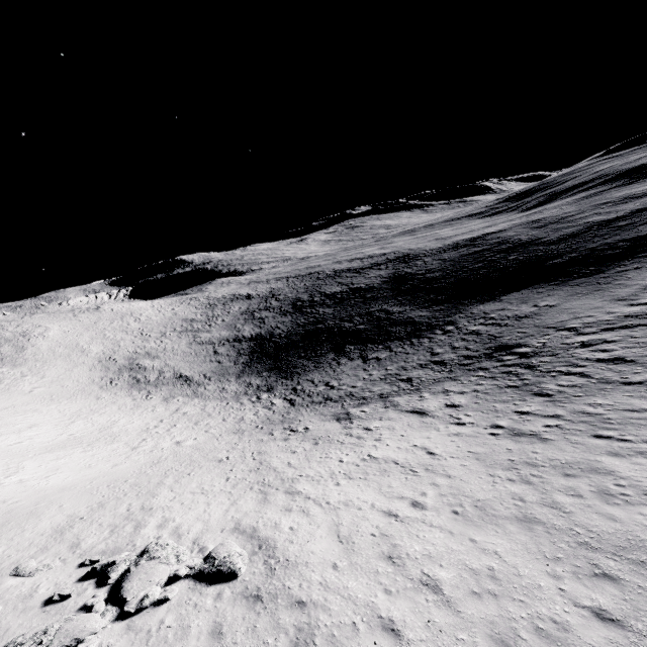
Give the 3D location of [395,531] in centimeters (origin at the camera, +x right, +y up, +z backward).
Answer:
(226, -651, -1013)

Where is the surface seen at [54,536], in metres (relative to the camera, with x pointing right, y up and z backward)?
(-11.31, -8.94, -13.59)

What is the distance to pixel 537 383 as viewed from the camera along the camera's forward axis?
61.0 feet

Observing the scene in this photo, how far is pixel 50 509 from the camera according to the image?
1614 cm

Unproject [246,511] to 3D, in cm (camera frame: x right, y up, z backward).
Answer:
(-328, -796, -1373)

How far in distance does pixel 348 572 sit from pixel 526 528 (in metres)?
5.04

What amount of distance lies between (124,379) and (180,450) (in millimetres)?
29588

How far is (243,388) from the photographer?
141 feet

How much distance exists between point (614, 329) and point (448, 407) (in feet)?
42.0

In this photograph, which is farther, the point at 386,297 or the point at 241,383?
the point at 386,297

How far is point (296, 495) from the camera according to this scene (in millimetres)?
14188

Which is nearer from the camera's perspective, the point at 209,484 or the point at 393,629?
the point at 393,629

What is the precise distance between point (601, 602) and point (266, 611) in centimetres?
730

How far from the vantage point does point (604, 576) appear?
22.9 ft

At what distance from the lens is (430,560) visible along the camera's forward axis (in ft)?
28.1

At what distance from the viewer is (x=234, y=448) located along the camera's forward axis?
24.3 m

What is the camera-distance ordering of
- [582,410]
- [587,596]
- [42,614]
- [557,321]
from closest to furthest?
[587,596]
[42,614]
[582,410]
[557,321]

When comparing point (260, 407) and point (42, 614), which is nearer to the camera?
point (42, 614)

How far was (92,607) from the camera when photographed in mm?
9055

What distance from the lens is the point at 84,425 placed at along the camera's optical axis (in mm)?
33156

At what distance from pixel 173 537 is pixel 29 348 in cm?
5999

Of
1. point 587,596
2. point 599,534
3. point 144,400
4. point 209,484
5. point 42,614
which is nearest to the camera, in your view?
point 587,596

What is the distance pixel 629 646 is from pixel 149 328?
7583 centimetres
